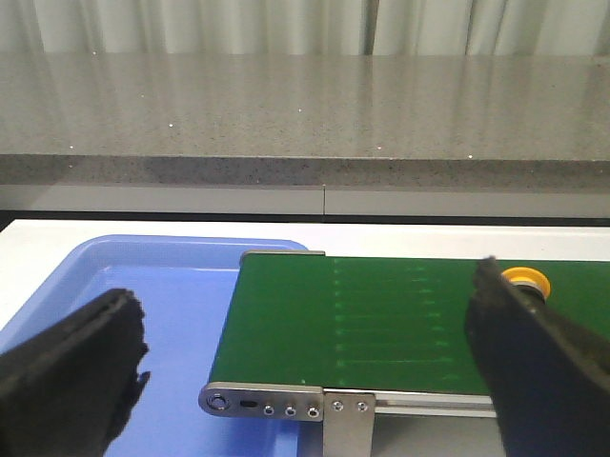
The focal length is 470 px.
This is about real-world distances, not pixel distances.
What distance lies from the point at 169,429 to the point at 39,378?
0.323 metres

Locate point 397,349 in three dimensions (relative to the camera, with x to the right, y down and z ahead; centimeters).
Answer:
(6.5, 10.1, 33.3)

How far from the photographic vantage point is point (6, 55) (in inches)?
44.54

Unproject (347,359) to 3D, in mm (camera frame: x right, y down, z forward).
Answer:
(29, 106, 326)

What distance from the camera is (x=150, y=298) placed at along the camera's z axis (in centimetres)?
48.2

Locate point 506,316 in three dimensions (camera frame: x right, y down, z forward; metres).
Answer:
(0.038, 0.021, 0.089)

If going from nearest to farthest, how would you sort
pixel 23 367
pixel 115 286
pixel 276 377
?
1. pixel 23 367
2. pixel 276 377
3. pixel 115 286

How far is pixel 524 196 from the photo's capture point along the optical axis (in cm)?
58.2

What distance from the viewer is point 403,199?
1.959 feet

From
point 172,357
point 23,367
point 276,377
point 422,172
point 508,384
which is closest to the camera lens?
point 23,367

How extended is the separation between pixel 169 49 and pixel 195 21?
9.1 centimetres

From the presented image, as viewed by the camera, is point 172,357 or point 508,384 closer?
point 508,384

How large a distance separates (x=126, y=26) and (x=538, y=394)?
1.198 m

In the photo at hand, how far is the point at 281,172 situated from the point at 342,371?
1.034ft

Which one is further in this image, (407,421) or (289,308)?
(289,308)

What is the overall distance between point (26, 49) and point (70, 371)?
1322mm

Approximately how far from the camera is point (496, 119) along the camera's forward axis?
0.673 meters

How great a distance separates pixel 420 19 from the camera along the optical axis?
1067 mm

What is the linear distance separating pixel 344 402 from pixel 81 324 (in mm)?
255

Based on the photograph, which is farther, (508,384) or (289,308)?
(289,308)

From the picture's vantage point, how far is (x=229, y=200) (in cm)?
61.1

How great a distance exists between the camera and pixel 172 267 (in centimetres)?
52.5

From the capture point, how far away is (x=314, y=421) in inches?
12.27
